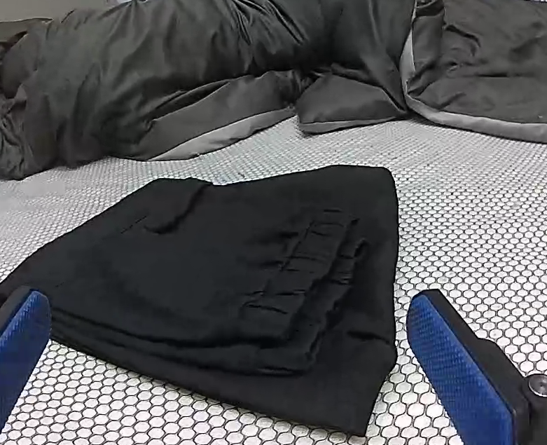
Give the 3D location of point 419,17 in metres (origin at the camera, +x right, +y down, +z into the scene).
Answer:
(0.277, -0.361, 0.701)

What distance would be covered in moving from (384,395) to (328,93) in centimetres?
58.1

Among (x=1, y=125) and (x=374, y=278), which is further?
(x=1, y=125)

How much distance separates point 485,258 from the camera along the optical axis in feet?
1.119

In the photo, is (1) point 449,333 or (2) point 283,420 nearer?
(1) point 449,333

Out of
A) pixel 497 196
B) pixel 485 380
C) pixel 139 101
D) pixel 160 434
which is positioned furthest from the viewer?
pixel 139 101

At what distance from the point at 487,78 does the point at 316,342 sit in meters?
0.578

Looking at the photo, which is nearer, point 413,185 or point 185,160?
point 413,185

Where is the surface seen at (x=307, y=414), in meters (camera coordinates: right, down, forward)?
(0.022, 0.111, 0.234)

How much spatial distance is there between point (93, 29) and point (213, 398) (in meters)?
0.664

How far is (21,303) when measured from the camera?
0.094m

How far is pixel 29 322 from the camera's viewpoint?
9.2 cm

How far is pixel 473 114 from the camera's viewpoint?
60.0 cm

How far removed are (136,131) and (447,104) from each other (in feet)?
1.699

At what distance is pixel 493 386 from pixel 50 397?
0.294 m

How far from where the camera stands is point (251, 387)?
25.5 cm

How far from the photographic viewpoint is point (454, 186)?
0.463 metres

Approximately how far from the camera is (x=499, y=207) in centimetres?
40.5

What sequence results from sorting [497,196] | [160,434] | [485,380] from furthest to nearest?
[497,196]
[160,434]
[485,380]

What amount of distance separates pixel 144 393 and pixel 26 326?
206 mm

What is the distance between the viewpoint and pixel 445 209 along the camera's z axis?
1.387 feet

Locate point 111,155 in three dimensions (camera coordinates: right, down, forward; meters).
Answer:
(-0.291, -0.117, 0.736)

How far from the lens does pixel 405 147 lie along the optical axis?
58.4 cm
